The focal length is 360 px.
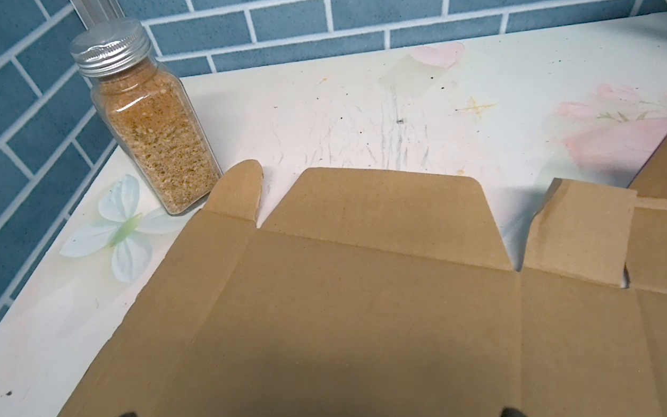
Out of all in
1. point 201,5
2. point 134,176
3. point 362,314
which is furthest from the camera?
point 201,5

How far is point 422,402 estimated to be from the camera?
0.164m

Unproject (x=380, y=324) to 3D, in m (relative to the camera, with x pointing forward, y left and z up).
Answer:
(0.192, -0.025, -0.059)

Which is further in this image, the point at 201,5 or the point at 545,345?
the point at 201,5

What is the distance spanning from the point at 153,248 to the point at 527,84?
0.327m

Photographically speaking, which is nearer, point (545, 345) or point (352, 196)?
point (545, 345)

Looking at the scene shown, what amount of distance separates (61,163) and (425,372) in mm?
391

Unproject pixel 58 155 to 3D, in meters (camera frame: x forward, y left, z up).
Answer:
(0.352, 0.282, 0.050)

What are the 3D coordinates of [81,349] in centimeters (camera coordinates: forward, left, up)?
(20.8, 15.4, -8.1)

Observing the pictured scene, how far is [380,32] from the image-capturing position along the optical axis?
42.4 centimetres

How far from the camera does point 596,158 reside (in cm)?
25.1

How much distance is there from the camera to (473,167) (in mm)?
261

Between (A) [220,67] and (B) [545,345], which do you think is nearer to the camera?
(B) [545,345]

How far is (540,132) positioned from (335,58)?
22.1 centimetres

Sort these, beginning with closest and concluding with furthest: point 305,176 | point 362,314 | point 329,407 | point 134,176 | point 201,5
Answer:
point 329,407 → point 362,314 → point 305,176 → point 134,176 → point 201,5

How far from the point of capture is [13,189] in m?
0.303

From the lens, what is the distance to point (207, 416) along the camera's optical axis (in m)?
0.172

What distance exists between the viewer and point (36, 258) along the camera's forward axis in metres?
0.323

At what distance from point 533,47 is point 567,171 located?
16.3 centimetres

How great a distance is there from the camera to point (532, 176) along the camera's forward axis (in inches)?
9.77

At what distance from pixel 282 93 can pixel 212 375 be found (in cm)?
26.6

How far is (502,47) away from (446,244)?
238mm

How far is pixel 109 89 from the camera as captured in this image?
8.13 inches
